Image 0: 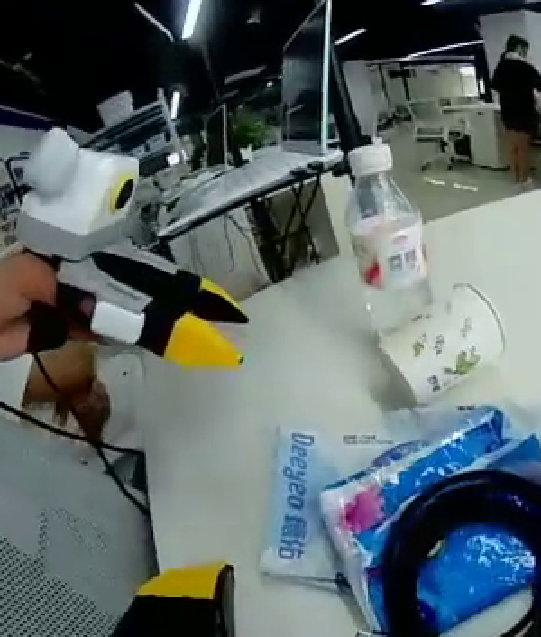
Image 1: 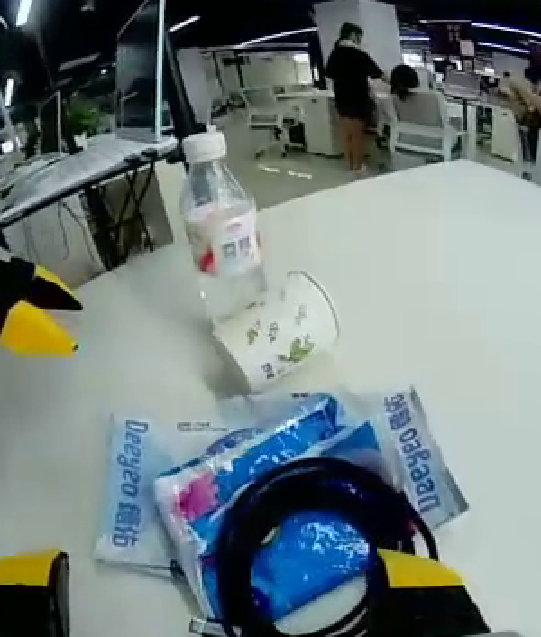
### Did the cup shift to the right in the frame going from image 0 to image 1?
No

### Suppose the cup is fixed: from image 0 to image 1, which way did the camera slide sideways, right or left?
Right

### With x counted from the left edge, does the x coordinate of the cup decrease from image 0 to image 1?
Yes

